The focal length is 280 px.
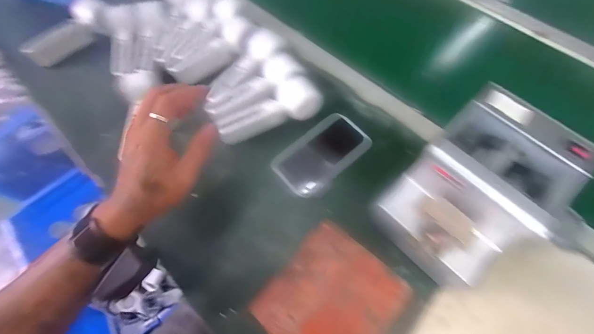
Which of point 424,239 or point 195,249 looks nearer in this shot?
point 424,239

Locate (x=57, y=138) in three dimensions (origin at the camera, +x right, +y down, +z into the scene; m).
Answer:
(-0.718, -0.084, 0.855)

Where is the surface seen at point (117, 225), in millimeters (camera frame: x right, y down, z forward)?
(-187, 61, 296)

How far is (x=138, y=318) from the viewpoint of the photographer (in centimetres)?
75.0

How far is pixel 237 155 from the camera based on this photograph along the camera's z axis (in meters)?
0.454

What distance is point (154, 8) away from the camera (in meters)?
0.494

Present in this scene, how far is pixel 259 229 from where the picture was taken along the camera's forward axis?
0.523 metres

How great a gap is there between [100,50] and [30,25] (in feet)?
0.571

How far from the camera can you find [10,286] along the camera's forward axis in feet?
0.963

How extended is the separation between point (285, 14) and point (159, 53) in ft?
2.448

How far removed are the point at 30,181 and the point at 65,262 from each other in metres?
0.956

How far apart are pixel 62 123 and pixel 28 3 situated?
212mm

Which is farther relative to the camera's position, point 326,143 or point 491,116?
point 326,143

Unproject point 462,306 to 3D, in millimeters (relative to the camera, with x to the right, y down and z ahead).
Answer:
(206, 175, 350)

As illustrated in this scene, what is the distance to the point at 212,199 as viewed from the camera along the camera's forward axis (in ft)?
1.492

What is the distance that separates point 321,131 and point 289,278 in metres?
0.231

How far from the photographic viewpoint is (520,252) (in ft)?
1.228

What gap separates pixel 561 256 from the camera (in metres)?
0.367

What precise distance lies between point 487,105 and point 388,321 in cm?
25.8

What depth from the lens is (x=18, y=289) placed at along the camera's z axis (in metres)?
0.286

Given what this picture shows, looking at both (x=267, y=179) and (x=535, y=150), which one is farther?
(x=267, y=179)

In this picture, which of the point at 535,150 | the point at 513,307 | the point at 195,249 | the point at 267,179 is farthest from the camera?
the point at 267,179

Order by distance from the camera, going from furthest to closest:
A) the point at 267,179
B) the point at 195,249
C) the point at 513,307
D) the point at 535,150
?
the point at 267,179 > the point at 195,249 > the point at 513,307 > the point at 535,150
